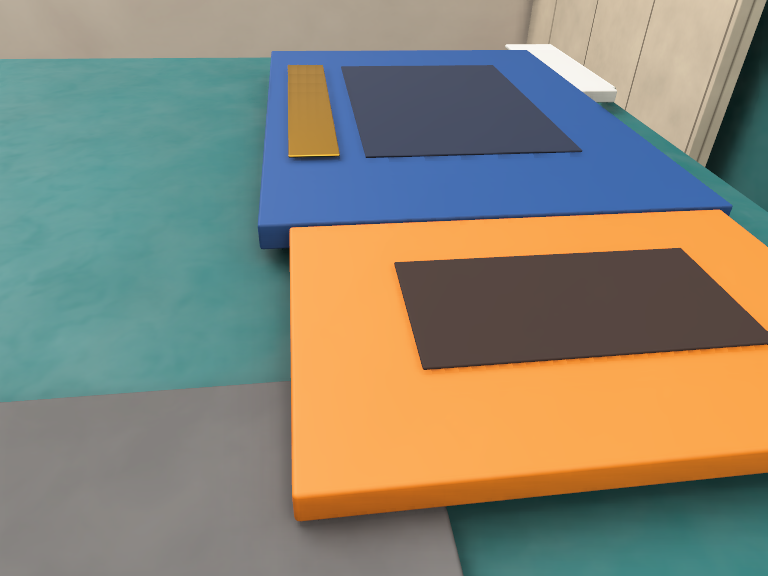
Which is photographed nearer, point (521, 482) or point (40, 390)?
point (521, 482)

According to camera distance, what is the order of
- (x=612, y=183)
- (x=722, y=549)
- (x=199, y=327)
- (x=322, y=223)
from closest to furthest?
1. (x=722, y=549)
2. (x=199, y=327)
3. (x=322, y=223)
4. (x=612, y=183)

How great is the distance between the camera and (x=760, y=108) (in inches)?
36.91

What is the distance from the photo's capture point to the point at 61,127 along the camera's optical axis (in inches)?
22.77

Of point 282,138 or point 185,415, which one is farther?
point 282,138

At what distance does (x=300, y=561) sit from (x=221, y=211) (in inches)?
11.71

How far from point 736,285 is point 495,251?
0.447 feet

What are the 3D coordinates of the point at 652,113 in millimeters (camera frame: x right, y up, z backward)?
(499, 324, -1091)

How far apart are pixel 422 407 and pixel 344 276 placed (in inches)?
4.15

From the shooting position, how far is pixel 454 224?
0.38m

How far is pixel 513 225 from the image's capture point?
38.4cm

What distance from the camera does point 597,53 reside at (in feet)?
4.19

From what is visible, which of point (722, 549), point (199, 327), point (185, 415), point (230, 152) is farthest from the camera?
point (230, 152)

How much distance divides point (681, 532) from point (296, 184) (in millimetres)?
311

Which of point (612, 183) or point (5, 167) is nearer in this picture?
point (612, 183)

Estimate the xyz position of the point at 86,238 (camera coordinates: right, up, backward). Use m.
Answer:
(-0.208, 0.035, -0.409)

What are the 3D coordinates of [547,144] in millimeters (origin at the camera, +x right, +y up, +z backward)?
(137, 120, -491)

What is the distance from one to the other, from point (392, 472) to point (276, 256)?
211mm

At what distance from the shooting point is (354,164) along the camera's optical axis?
17.79 inches

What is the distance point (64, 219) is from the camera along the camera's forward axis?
1.412ft

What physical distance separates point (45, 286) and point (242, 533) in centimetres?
23.0

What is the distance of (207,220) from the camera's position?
435 mm

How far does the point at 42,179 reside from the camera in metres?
0.48
